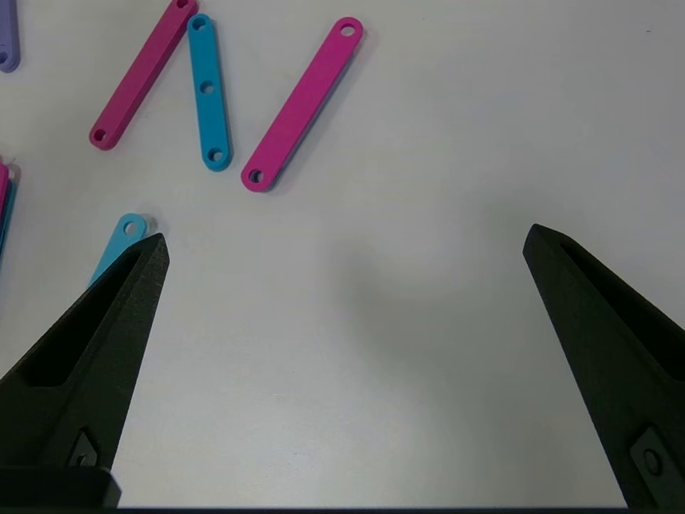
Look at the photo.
Camera distance of pixel (613, 325)?
Answer:
90 mm.
For this image, determine the depth of pixel (105, 418).
Answer:
Roughly 83 mm from the viewpoint.
Distance, pixel (105, 418) to pixel (366, 172)?
Answer:
Close to 230 mm.
